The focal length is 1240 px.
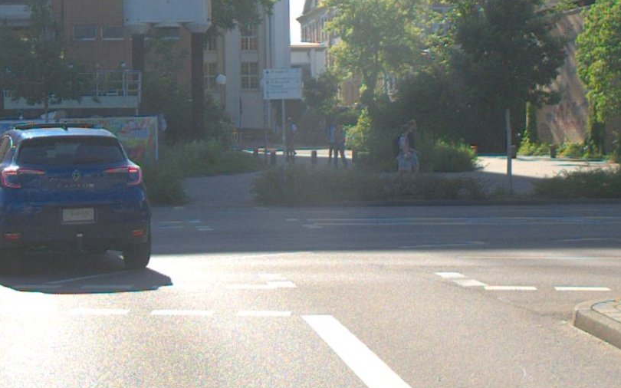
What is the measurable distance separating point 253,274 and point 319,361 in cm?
495

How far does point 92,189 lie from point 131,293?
178 centimetres

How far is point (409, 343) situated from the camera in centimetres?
869

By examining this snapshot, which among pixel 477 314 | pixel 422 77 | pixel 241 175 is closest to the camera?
pixel 477 314

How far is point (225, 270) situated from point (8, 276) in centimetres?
234

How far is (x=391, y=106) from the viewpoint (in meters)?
66.3

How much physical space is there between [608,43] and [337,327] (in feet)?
107

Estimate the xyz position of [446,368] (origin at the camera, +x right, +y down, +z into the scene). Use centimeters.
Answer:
(84, 103, 796)

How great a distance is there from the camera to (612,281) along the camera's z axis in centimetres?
1217

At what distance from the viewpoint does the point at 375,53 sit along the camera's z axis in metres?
69.1

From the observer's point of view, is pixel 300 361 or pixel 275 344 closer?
pixel 300 361

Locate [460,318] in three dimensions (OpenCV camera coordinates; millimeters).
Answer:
(1143, 912, 9845)

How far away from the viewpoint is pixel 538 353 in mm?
8431

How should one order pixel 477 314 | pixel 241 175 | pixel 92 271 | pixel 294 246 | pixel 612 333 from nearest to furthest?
pixel 612 333, pixel 477 314, pixel 92 271, pixel 294 246, pixel 241 175

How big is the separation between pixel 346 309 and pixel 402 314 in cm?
55

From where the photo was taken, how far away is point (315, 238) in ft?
60.9

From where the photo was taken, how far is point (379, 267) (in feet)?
44.0

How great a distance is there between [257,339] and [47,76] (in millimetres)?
24730

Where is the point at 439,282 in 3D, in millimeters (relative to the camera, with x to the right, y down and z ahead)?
(1212, 796, 12065)

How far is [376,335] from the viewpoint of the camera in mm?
9036

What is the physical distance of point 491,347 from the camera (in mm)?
8634

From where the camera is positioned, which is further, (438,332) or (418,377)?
(438,332)

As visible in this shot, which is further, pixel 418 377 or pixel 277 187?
pixel 277 187
